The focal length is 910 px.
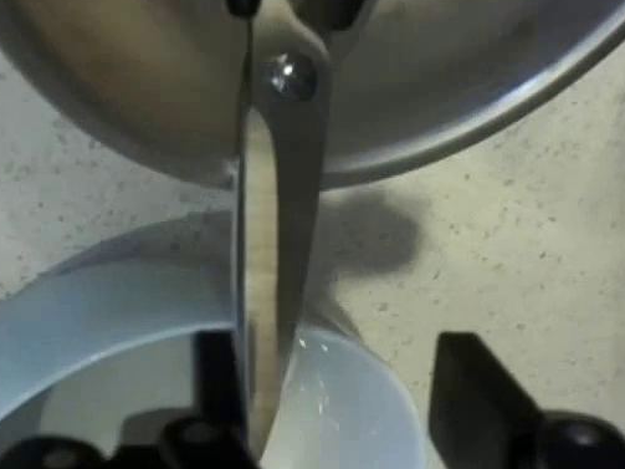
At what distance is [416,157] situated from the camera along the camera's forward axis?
0.813 ft

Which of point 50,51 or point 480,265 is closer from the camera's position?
point 50,51

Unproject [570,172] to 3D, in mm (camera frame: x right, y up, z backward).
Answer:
(98, 23, -377)

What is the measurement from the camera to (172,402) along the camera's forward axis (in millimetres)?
322

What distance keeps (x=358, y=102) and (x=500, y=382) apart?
0.383 feet

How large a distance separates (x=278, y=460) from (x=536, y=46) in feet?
0.61

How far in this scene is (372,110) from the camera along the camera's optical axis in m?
0.25

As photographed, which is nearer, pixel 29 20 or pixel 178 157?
pixel 29 20

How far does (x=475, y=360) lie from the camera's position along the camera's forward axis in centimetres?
15.8

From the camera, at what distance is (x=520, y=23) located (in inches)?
10.23

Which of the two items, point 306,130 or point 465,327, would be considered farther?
point 465,327

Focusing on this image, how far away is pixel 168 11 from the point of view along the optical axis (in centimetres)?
22.3

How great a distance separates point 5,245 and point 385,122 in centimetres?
11.8

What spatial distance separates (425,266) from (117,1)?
0.19 meters

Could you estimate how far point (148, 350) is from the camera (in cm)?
30.5

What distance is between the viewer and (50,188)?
10.52 inches

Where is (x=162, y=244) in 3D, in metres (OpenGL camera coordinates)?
(-0.049, -0.003, -0.295)
